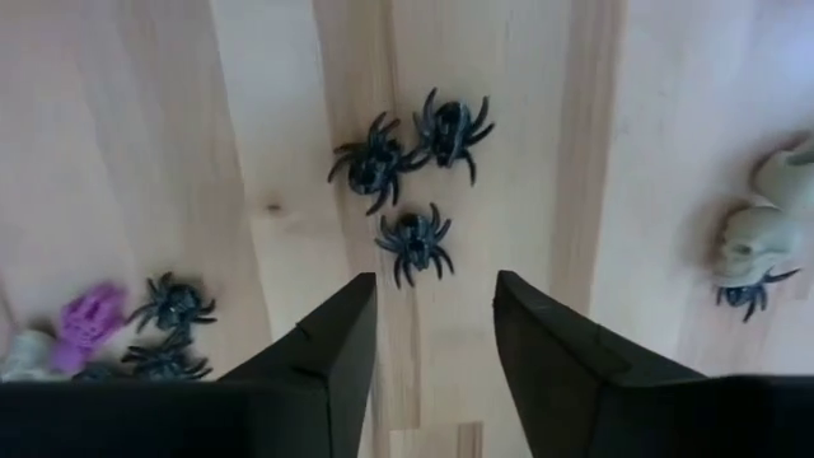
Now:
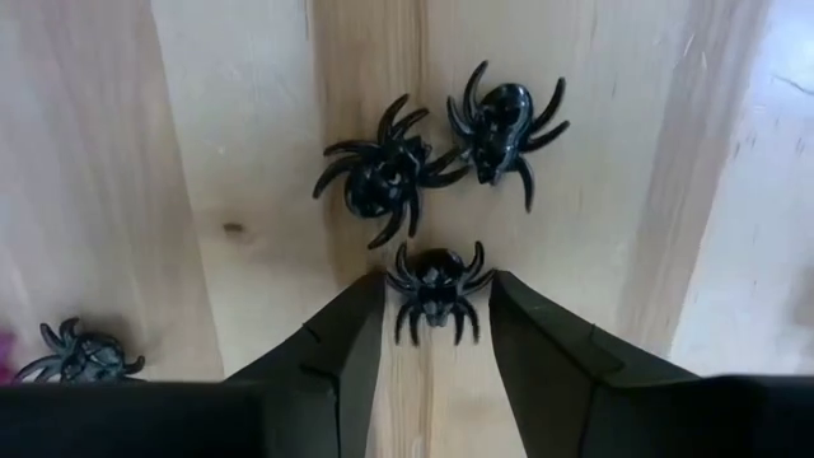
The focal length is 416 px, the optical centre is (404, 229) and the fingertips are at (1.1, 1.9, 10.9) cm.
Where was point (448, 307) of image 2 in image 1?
[426, 253]
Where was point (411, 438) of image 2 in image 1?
[405, 362]
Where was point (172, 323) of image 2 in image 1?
[233, 277]
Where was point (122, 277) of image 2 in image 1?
[201, 245]
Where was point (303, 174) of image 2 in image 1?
[320, 166]
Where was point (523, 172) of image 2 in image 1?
[468, 159]
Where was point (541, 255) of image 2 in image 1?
[486, 214]
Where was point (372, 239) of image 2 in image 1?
[368, 209]
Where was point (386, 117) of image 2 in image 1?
[372, 128]
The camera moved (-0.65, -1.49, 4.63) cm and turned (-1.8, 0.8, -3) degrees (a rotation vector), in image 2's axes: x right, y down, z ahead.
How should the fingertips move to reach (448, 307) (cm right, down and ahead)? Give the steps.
Match in image 1: (426, 253)
Lens distortion: small
Corrected for the turn = (426, 253) rotated by (1.8, -0.8, 3) degrees = (419, 241)
Parallax in y = 241 − 307 = -66 px
Pixels from centre = 241 − 229 = 12 px
Depth = (focal length × move down − pixels from centre × move ahead) / parallax = (416 × (-1.49) − 12 × 4.63) / (-66) = (-619.84 − 55.56) / (-66) = -675.4 / (-66) = 10.2 cm
Right of the camera = (x − centre x) × depth / focal length = (448 − 404) × 10.2 / 416 = 1.1 cm
Down from the camera = (y − centre y) × depth / focal length = (307 − 229) × 10.2 / 416 = 1.9 cm
Offset = (right, down, depth) − fingertips = (1.1, 1.9, 10.2) − (1.1, 1.9, 10.9) = (0.0, 0.0, -0.7) cm
Would closing now pinch that exact spot? yes
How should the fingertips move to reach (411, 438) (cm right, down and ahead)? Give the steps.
Match in image 1: (405, 362)
Lens distortion: small
Corrected for the turn = (405, 362) rotated by (1.8, -0.8, 3) degrees = (393, 347)
Parallax in y = 347 − 438 = -91 px
Pixels from centre = 347 − 229 = 118 px
Depth = (focal length × move down − pixels from centre × move ahead) / parallax = (416 × (-1.49) − 118 × 4.63) / (-91) = (-619.84 − 546.34) / (-91) = -1166.18 / (-91) = 12.8 cm
Right of the camera = (x − centre x) × depth / focal length = (411 − 404) × 12.8 / 416 = 0.2 cm
Down from the camera = (y − centre y) × depth / focal length = (438 − 229) × 12.8 / 416 = 6.4 cm
Offset = (right, down, depth) − fingertips = (0.2, 6.4, 12.8) − (1.1, 1.9, 10.9) = (-0.9, 4.5, 1.9) cm
Would closing now pinch that exact spot? no
